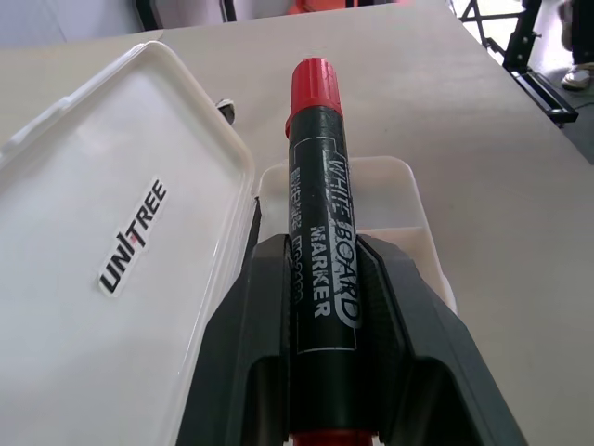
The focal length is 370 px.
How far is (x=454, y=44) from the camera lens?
41.0 centimetres

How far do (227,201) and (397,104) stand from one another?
0.197 metres

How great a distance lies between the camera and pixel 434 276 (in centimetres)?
16.6

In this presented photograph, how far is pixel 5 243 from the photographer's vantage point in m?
0.098

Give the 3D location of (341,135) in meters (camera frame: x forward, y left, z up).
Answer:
(0.119, -0.015, 0.029)

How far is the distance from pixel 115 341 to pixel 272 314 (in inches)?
3.09

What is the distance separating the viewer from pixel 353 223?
3.84 inches

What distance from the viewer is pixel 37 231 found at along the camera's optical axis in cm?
10.7

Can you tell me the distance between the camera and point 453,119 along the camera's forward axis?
29.2 cm

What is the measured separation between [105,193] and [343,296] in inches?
3.92

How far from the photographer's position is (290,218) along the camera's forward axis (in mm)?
100

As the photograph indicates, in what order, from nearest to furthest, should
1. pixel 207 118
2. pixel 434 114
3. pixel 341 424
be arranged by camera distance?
pixel 341 424 → pixel 207 118 → pixel 434 114

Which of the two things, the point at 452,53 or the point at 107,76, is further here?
the point at 452,53

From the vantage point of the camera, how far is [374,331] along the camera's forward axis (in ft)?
0.231

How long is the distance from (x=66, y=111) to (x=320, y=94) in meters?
0.089

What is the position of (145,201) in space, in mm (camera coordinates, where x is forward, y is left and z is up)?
(147, 61, 9)

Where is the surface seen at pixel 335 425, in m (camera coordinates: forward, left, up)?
(0.065, -0.007, -0.036)

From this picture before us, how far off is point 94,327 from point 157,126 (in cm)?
9.7

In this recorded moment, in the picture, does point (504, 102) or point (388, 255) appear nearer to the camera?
point (388, 255)

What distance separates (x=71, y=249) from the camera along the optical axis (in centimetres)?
11.4

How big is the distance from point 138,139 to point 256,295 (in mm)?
118

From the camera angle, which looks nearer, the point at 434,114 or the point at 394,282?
the point at 394,282

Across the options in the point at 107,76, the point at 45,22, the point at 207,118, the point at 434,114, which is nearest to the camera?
the point at 107,76
